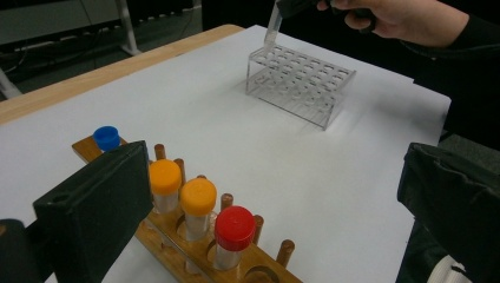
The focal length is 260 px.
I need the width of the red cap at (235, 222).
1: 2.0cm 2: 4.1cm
1
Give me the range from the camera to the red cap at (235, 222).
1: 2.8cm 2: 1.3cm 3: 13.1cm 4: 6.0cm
3
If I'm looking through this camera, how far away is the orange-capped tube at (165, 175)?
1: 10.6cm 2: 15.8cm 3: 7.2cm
2
